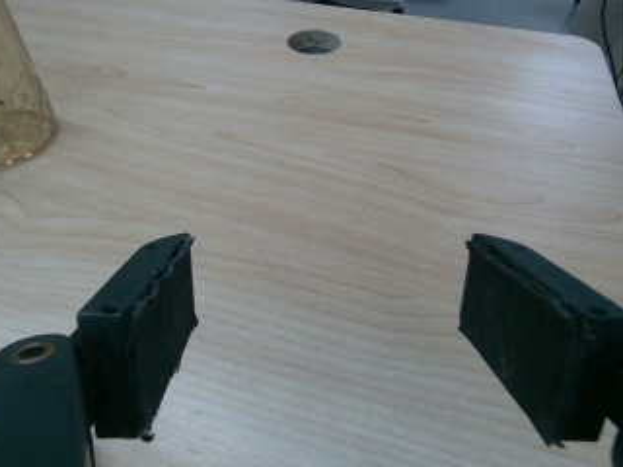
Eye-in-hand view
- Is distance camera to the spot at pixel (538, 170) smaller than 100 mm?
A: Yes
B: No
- B
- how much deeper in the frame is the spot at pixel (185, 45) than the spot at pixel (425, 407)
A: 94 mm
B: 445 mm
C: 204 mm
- C
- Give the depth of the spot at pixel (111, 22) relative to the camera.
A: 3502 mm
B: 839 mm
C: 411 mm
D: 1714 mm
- C
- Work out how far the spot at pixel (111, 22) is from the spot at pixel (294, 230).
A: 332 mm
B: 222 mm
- A
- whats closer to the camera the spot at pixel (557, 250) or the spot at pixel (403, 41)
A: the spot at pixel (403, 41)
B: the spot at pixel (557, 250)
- B
